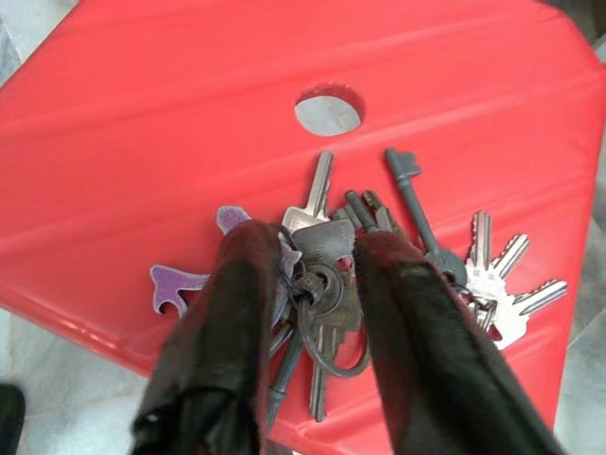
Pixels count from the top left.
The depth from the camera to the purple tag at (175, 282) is 0.128 m.
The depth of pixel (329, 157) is 0.151 m.
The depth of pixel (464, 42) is 0.182 m.
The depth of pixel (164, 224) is 0.139 m.
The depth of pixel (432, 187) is 0.156 m.
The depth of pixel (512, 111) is 0.173 m.
